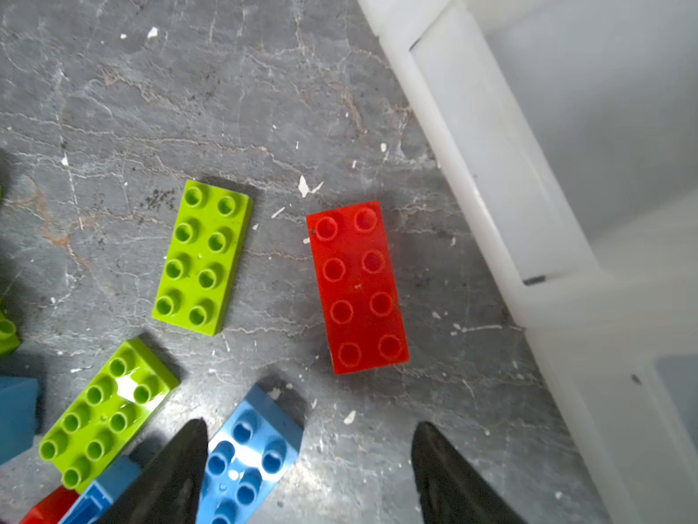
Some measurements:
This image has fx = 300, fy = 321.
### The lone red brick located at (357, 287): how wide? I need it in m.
0.031 m.

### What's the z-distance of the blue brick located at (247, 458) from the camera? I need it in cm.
12.5 cm.

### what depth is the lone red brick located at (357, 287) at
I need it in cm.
12.2 cm.

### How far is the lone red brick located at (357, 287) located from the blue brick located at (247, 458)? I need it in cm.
8.0 cm.

